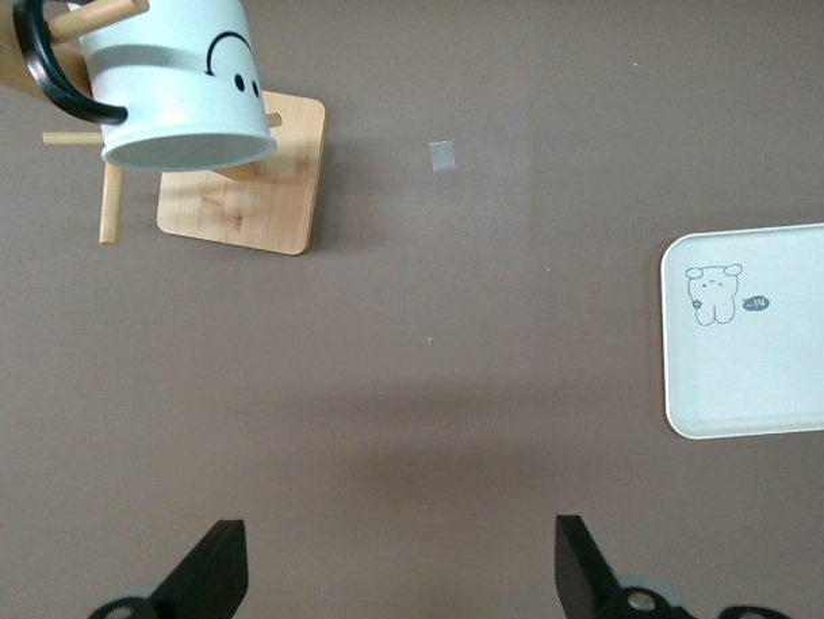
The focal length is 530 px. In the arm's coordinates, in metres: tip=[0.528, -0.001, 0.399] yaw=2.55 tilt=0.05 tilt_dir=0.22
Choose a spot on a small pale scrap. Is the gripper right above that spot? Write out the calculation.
Small pale scrap: pixel (440, 155)
Where the gripper would land: (441, 342)
Error right in the image ≈ 0.001 m
Error up in the image ≈ 0.194 m
Image right, in the arm's axes = (cos(yaw), sin(yaw)) = (cos(2.55), sin(2.55)) = (-0.830, 0.558)
Image up, in the arm's axes = (-sin(yaw), cos(yaw)) = (-0.558, -0.830)
Move = error right × image right + error up × image up = 0.001 × (-0.830, 0.558) + 0.194 × (-0.558, -0.830) = (-0.109, -0.160) m
New position = tip + move = (0.528, -0.001) + (-0.109, -0.160) = (0.419, -0.161) m
Length of the move = √((-0.109)² + (-0.160)²) = 0.194 m
Lined up (within 0.02 m)? 0.194 ≥ 0.02, so no
